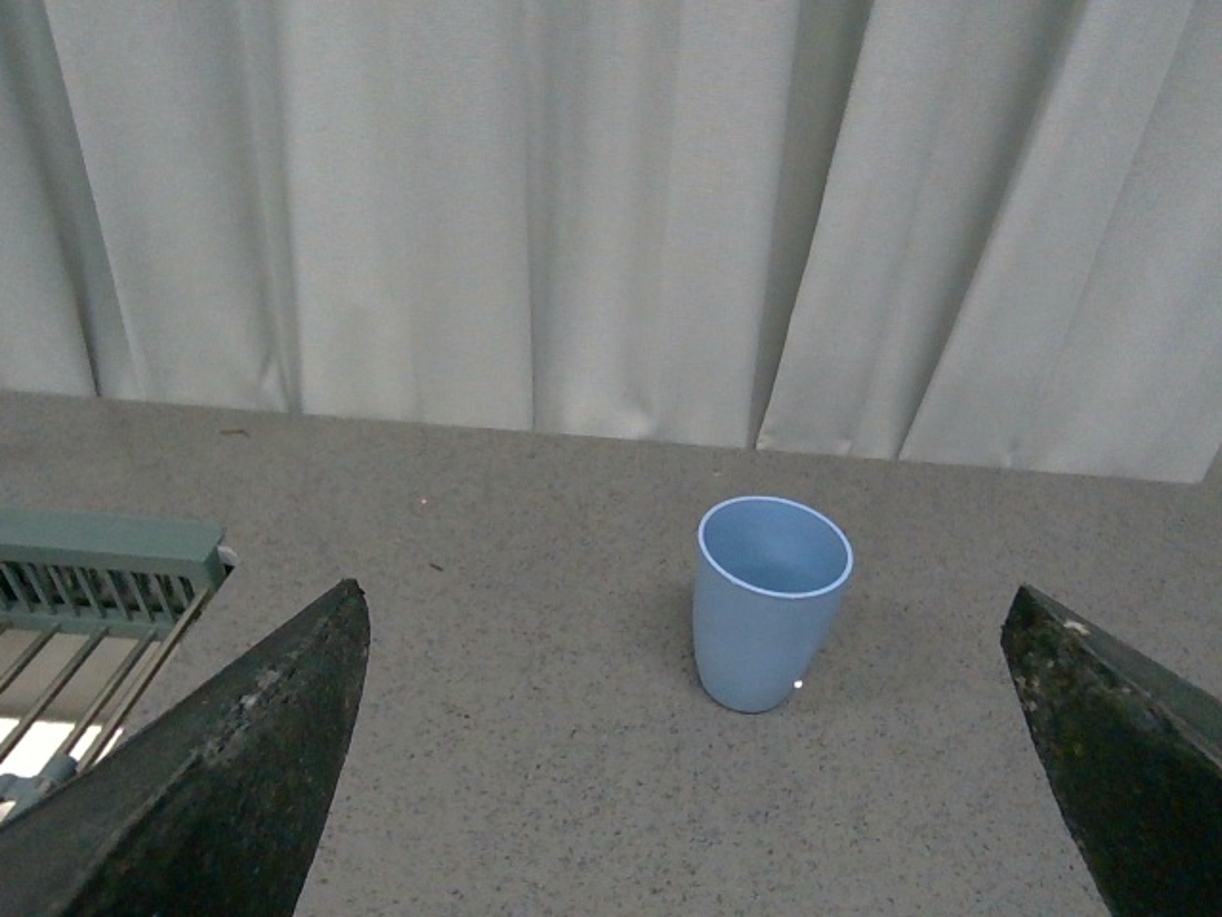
Question: how wide the blue cup @ <772, 602> is? Round it. Tell me briefly.
Answer: I'd put it at 7 centimeters.

Question: Which of the blue cup @ <772, 602> and the slatted grey-green rack @ <94, 564> is at the front, depth-wise? Tell me briefly.
Answer: The blue cup sits closer.

Question: What is the longest dimension of the blue cup @ <772, 602>? Round it. Tell me briefly.
Answer: around 12 centimeters

Question: Calculate the distance from the blue cup @ <772, 602> to the slatted grey-green rack @ <94, 564>. Round it. Tell me briefly.
Answer: About 42 centimeters, straight-line.

